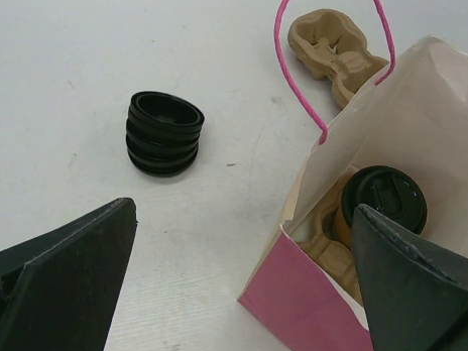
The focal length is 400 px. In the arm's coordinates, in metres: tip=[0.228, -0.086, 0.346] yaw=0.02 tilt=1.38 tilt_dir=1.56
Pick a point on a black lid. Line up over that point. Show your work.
Black lid: pixel (381, 188)
Spot straight below the gripper: (209, 319)
Offset right in the image ≈ 0.162 m
Offset up in the image ≈ 0.117 m
Image right, in the arm's axes = (cos(yaw), sin(yaw)) = (cos(0.02), sin(0.02)) = (1.000, 0.020)
Image up, in the arm's axes = (-sin(yaw), cos(yaw)) = (-0.020, 1.000)
Move = offset right × image right + offset up × image up = 0.162 × (1.000, 0.020) + 0.117 × (-0.020, 1.000) = (0.160, 0.120) m
Goal = tip + move = (0.228, -0.086) + (0.160, 0.120) = (0.388, 0.034) m
Length of the move = √(0.160² + 0.120²) = 0.200 m
Lined up before moving (within 0.02 m)? 0.200 ≥ 0.02, so no
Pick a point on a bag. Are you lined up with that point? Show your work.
Bag: pixel (442, 119)
Spot straight below the gripper: (209, 319)
Offset right in the image ≈ 0.187 m
Offset up in the image ≈ 0.147 m
Image right, in the arm's axes = (cos(yaw), sin(yaw)) = (cos(0.02), sin(0.02)) = (1.000, 0.020)
Image up, in the arm's axes = (-sin(yaw), cos(yaw)) = (-0.020, 1.000)
Move = offset right × image right + offset up × image up = 0.187 × (1.000, 0.020) + 0.147 × (-0.020, 1.000) = (0.184, 0.151) m
Goal = tip + move = (0.228, -0.086) + (0.184, 0.151) = (0.412, 0.065) m
Length of the move = √(0.184² + 0.151²) = 0.238 m
Lined up (within 0.02 m)? 0.238 ≥ 0.02, so no
